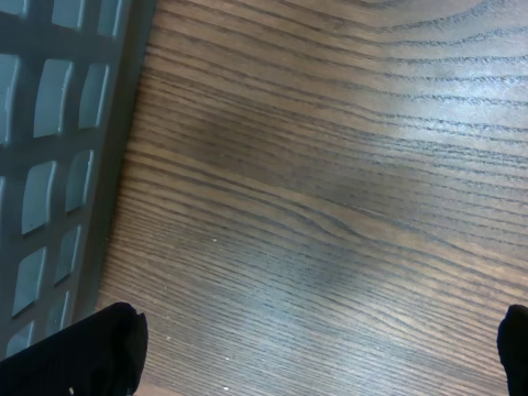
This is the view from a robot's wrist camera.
Using the gripper's own axes, the move from the fingertips to the grey plastic lattice basket at (51, 51) is 7.8 cm left, 6.5 cm up and 4.5 cm forward.
